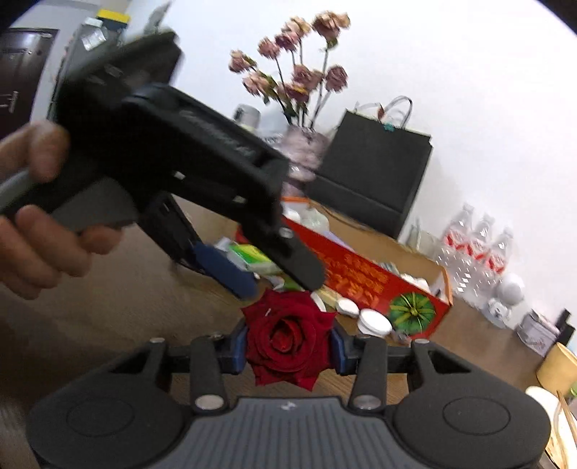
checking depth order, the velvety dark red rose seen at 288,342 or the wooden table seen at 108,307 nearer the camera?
The velvety dark red rose
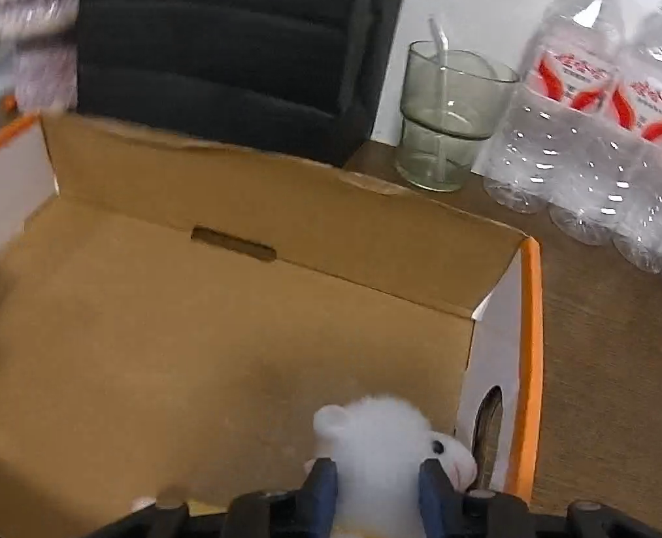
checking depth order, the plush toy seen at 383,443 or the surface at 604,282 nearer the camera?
The plush toy seen at 383,443
